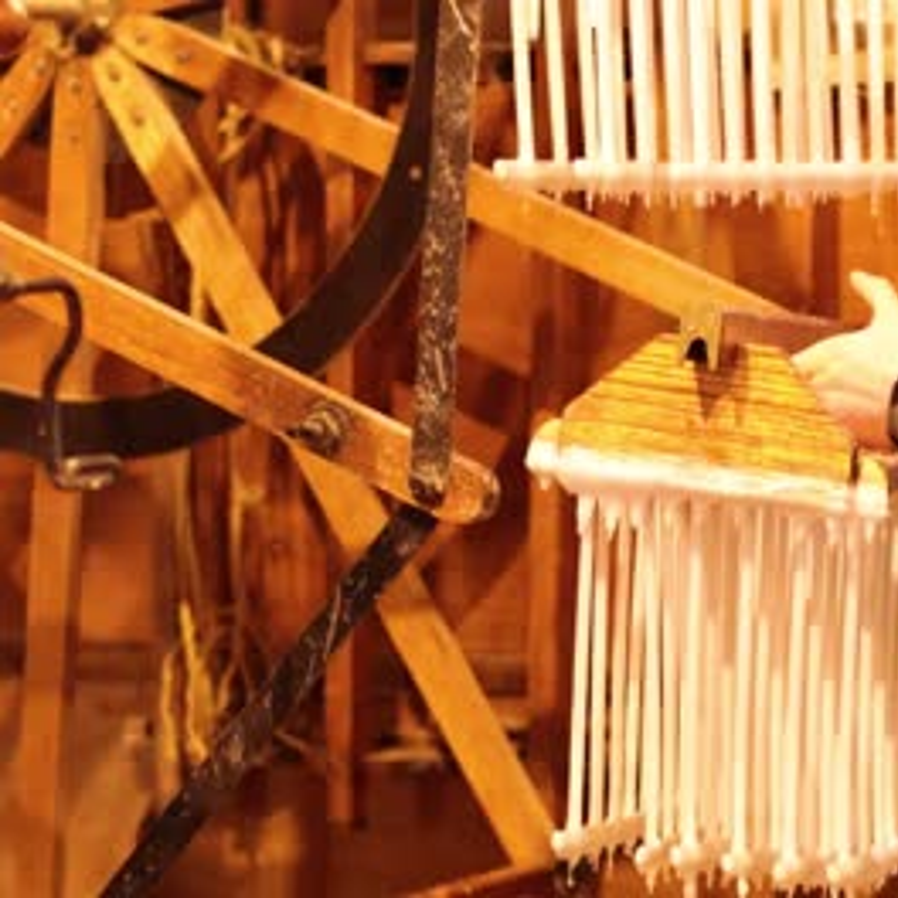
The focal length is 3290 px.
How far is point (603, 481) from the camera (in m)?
2.395
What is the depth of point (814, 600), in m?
2.372
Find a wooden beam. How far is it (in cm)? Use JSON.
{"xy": [321, 477], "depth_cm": 300.4}
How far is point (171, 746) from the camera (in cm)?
326.3
